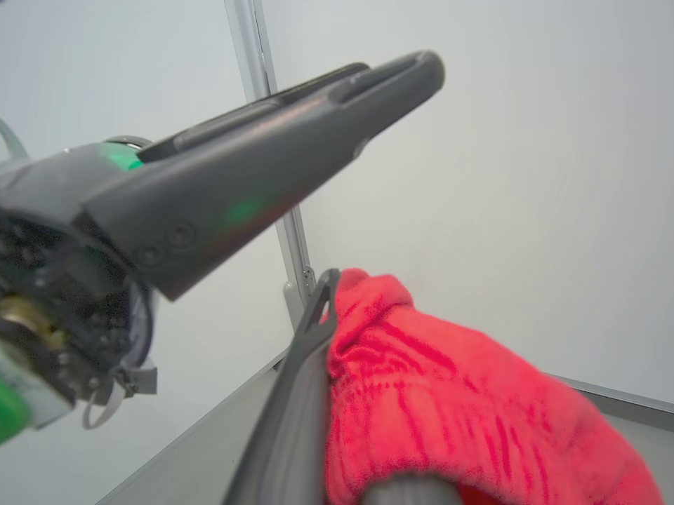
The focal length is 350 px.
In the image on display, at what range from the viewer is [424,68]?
9.1 cm

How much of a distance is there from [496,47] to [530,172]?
8.09 inches

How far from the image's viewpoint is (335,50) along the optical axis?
688mm

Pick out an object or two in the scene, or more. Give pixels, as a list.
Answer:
- red garment [443,407]

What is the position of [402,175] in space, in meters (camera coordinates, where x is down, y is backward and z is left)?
(-0.156, -0.705, -0.133)

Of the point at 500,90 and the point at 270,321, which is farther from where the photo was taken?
the point at 270,321

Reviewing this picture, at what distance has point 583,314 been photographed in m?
0.602

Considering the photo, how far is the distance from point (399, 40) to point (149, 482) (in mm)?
982

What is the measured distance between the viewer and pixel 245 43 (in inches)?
27.20

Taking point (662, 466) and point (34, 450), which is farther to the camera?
point (662, 466)

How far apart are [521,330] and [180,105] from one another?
0.763m

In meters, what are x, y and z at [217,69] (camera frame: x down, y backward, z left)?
(-0.348, -0.643, 0.228)

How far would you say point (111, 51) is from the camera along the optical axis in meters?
0.503

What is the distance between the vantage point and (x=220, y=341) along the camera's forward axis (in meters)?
0.719

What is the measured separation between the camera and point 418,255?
752mm

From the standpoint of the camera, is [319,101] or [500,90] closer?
[319,101]

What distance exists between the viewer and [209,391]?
2.329 feet

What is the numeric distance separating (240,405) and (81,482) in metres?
0.361
